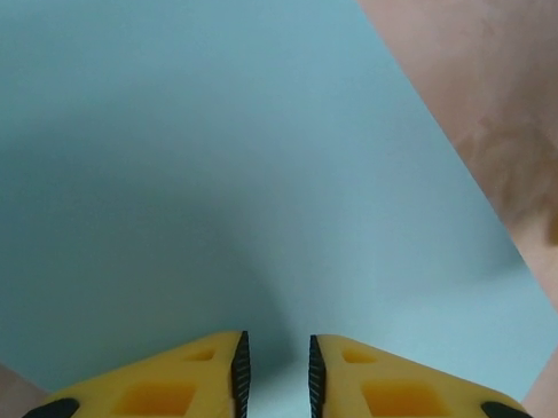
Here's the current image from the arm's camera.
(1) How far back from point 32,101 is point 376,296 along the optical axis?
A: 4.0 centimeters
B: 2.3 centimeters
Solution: A
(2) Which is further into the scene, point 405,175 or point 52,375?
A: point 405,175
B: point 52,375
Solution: A
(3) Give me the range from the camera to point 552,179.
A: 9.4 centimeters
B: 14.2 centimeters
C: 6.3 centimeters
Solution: B
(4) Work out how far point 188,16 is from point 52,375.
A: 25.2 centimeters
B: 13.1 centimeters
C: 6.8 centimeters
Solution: C
